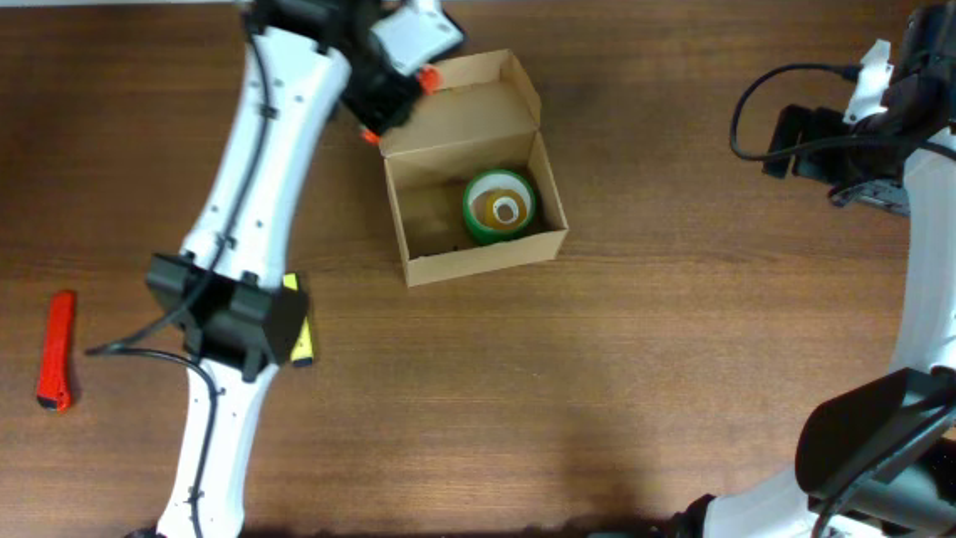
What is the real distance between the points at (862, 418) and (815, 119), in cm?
33.4
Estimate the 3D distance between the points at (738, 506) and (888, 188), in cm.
31.2
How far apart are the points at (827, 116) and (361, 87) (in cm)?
42.1
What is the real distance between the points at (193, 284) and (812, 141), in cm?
55.3
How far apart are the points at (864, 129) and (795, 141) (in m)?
0.081
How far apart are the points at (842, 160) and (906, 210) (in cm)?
9.5
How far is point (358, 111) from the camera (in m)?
0.708
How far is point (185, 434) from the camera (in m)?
0.636
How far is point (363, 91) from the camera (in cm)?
67.9
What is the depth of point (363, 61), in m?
0.635
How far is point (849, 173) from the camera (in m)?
0.667
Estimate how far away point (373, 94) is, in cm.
69.1
